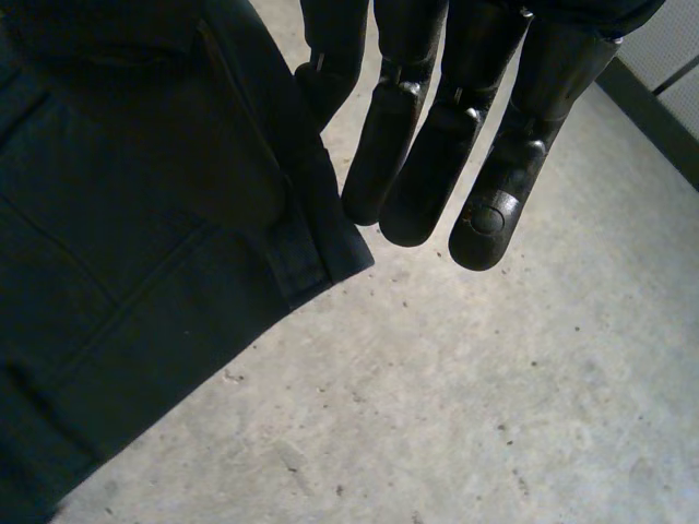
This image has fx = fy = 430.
- How distant is the point at (556, 389) from the point at (462, 412), in mm?
= 182
- Where along the depth axis is the point at (556, 389), counting from the camera, in mm?
= 673
- What's the distance from my viewpoint to the point at (462, 412), in mm?
= 603
